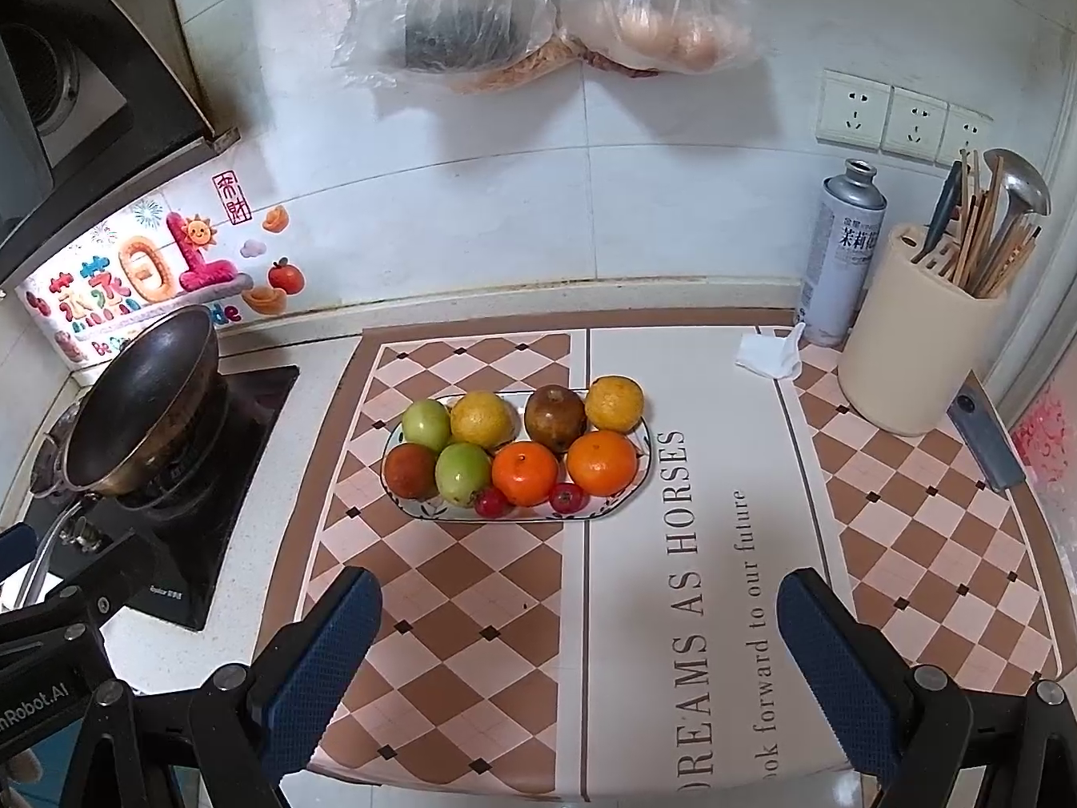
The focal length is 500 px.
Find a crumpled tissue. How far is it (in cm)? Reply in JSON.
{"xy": [769, 355], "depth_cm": 57.9}
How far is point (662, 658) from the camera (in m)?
0.38
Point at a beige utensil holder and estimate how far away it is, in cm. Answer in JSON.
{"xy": [921, 336], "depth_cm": 40.5}
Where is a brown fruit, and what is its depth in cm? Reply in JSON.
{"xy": [554, 418], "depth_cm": 47.8}
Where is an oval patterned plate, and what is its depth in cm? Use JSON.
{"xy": [449, 512], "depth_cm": 47.2}
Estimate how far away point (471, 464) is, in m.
0.46
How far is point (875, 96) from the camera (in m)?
0.39
